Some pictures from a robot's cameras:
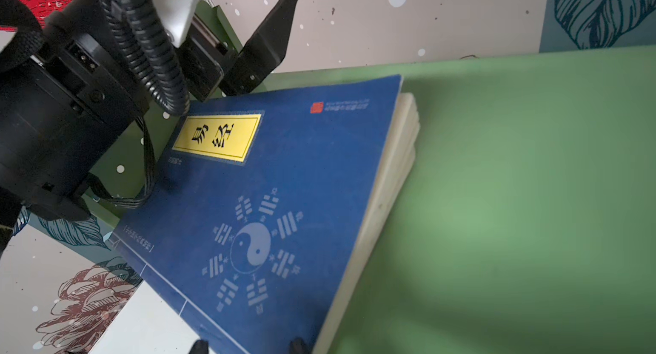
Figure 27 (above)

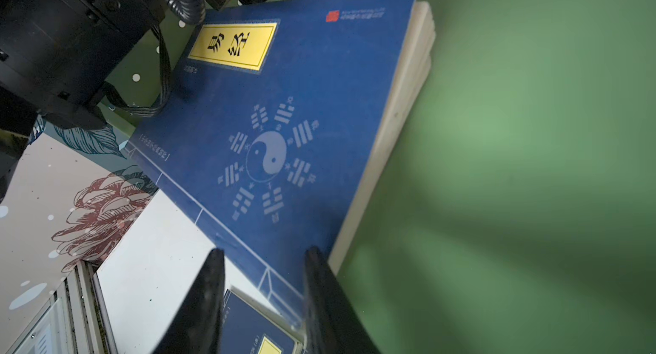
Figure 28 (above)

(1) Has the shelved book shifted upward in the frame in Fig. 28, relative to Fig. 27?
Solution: yes
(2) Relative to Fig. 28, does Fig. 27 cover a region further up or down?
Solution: up
